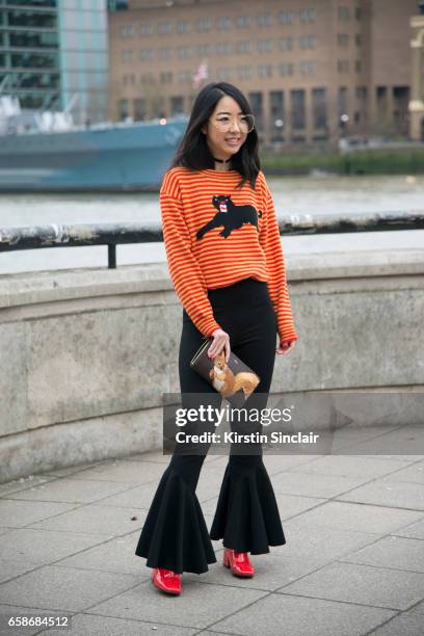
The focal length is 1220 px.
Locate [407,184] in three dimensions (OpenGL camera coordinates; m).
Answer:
(10.30, 7.02, -64.00)

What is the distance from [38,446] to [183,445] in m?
1.64

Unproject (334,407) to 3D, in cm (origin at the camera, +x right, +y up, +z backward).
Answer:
(62, -46, -618)

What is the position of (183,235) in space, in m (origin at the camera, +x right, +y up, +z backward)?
(-0.09, 0.25, -3.67)

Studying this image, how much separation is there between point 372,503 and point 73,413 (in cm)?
144

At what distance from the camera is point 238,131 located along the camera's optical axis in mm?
3691

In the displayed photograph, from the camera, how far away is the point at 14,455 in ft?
16.8

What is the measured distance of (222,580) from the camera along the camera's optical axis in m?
3.80

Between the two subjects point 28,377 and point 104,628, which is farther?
point 28,377

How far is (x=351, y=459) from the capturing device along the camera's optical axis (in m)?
5.39

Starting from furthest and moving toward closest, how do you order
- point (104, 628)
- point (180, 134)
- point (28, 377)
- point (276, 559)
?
point (180, 134) > point (28, 377) > point (276, 559) > point (104, 628)

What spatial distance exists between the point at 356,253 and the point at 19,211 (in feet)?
145

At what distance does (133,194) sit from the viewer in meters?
64.0

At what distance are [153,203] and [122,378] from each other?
48567mm

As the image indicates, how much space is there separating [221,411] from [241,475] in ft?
0.71

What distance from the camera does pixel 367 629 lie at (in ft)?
10.8

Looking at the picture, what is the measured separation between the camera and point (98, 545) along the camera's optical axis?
4.21 metres

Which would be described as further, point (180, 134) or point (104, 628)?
point (180, 134)

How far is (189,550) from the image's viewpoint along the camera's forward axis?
12.3 ft

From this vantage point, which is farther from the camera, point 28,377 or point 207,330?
point 28,377

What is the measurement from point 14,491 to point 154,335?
3.31 ft

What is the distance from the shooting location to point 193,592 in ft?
12.1

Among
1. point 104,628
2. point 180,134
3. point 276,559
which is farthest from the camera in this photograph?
point 180,134
